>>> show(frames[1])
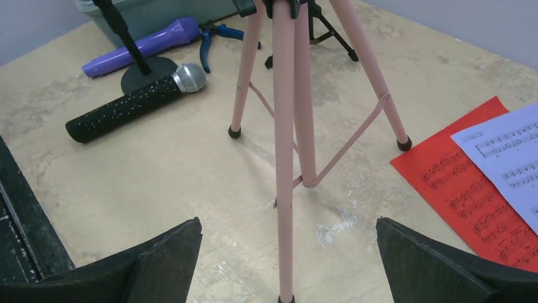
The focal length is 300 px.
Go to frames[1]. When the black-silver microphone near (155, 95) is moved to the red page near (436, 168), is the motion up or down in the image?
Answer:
Down.
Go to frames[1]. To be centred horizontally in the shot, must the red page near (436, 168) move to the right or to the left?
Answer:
Left.
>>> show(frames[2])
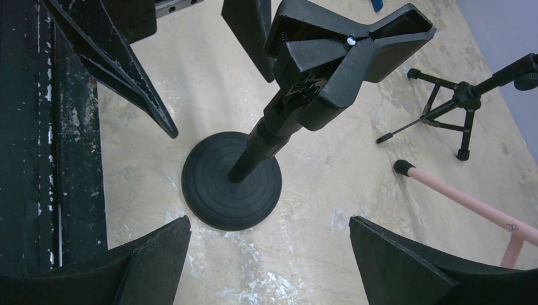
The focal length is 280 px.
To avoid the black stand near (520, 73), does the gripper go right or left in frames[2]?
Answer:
Left.
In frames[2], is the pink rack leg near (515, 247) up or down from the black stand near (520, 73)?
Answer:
Down.
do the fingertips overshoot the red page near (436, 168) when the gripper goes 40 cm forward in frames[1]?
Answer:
Yes.
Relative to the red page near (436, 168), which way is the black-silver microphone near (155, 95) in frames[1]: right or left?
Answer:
Left.
